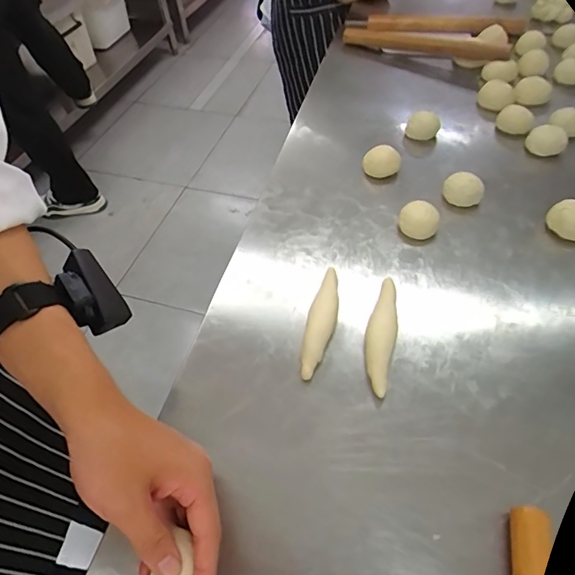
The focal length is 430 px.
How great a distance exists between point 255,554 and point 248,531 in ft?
0.054

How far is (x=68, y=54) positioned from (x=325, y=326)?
2.076 m

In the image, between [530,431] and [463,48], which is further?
[463,48]

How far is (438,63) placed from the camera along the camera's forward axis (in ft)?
2.709

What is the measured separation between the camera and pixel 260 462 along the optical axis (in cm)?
36.8

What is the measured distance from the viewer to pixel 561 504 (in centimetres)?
33.9

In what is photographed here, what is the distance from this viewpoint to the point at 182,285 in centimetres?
151.3

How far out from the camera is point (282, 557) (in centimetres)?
32.5

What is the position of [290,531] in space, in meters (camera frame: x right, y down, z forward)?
(0.003, 0.191, 0.335)

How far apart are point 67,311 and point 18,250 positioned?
5.8 centimetres

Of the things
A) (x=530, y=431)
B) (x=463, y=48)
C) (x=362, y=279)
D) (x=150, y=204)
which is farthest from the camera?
(x=150, y=204)

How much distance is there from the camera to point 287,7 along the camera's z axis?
1.152m

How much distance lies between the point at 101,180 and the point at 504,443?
195.2 centimetres

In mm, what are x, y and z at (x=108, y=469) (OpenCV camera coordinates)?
(-114, 116, 273)

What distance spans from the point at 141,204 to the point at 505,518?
6.050 ft

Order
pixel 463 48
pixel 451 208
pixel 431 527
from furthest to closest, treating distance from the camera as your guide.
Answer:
pixel 463 48
pixel 451 208
pixel 431 527

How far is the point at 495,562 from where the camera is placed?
12.40 inches

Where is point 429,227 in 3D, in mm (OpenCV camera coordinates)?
(169, -72, 509)

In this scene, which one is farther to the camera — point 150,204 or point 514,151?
point 150,204

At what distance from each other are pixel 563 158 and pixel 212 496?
65.4 cm

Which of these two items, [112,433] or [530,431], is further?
[530,431]

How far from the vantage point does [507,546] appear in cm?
32.1

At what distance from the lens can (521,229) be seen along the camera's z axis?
0.524m
